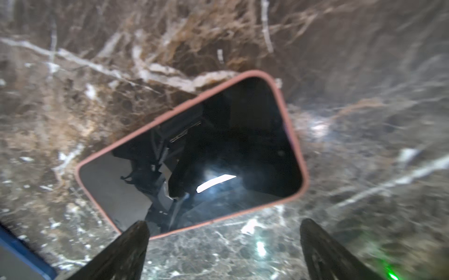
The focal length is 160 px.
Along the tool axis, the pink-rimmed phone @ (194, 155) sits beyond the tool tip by 1.0in.
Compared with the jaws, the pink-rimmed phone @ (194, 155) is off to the left.
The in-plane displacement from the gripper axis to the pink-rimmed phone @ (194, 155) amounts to 0.7in to the left and 1.3in up.
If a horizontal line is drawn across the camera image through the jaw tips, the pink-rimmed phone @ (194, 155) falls above it.
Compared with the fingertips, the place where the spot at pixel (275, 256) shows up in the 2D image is lower.
